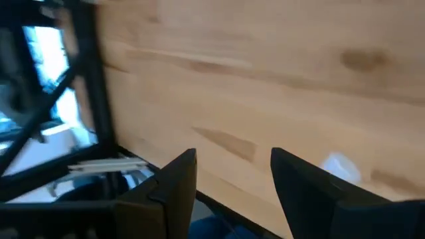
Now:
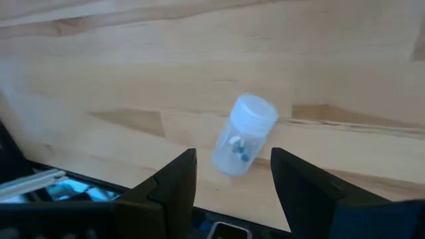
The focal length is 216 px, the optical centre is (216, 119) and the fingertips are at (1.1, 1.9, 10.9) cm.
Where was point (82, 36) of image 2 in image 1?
[213, 76]
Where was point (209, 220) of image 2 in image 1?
[264, 237]
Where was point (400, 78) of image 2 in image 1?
out of view
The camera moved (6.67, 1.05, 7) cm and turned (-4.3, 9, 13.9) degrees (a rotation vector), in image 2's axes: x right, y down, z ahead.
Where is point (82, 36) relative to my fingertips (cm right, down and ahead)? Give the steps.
Same point in image 1: (213, 76)
Lens distortion: small
Without the rotation = (213, 76) rotated by (4.3, -9, -13.9) degrees = (166, 64)
Disparity in x = 166 - 82 = 84 px
Pixels from centre = 166 - 216 = -50 px
Depth = (focal length * move right - pixels from centre * move ahead) / disparity = (216 * 6.67 - (-50) * 7) / 84 = (1440.72 - (-350)) / 84 = 1790.72 / 84 = 21.3 cm
Right of the camera ≈ -13.4 cm
Down from the camera ≈ -8.4 cm
Offset = (right, down, depth) - fingertips = (-13.4, -8.4, 21.3) - (1.1, 1.9, 10.9) = (-14.5, -10.3, 10.4) cm
Would closing now pinch that exact spot? no
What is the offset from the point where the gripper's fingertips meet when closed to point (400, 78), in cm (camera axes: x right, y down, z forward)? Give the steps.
Same point in image 1: out of view, so can't triangulate
Depth by eye ≈ 12.7 cm
Right of the camera ≈ 11.0 cm
Down from the camera ≈ -2.5 cm
Offset = (right, down, depth) - fingertips = (11.0, -2.5, 12.7) - (1.1, 1.9, 10.9) = (9.9, -4.4, 1.8) cm
Would closing now pinch that exact spot? no
